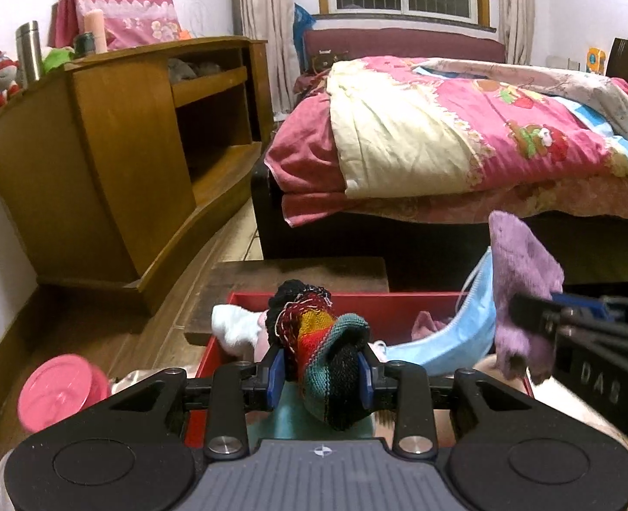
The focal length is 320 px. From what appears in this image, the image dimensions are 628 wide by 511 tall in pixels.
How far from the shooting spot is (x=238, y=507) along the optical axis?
0.135 feet

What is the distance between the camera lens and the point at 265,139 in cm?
151.0

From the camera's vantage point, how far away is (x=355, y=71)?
3.524 feet

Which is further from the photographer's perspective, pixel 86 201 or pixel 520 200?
pixel 86 201

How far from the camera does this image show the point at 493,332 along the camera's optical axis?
25.0 centimetres

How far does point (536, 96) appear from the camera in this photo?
41.2cm

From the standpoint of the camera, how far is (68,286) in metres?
0.703

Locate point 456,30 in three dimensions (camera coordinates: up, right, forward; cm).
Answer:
(200.2, 122.1, 212.2)

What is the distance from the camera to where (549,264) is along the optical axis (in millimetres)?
163

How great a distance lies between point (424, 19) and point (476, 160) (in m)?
2.723

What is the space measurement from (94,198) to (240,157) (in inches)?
32.10

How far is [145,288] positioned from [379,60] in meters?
1.161

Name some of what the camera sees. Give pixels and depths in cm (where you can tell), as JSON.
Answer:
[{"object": "white sock", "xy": [236, 329], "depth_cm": 27.6}, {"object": "metal bottle", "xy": [27, 55]}, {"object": "bed", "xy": [453, 129], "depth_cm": 37.9}, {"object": "pink round lid", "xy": [58, 390], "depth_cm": 15.2}, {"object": "blue face mask", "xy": [457, 333], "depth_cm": 25.5}, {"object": "red box", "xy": [414, 305], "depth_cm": 31.5}]

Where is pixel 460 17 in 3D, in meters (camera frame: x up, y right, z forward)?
(2.177, 1.295, 2.109)

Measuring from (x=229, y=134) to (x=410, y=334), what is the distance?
1.330 m

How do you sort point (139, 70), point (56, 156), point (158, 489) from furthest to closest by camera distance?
1. point (139, 70)
2. point (56, 156)
3. point (158, 489)

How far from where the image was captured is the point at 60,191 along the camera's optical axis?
20.99 inches

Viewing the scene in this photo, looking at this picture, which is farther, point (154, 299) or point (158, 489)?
point (154, 299)
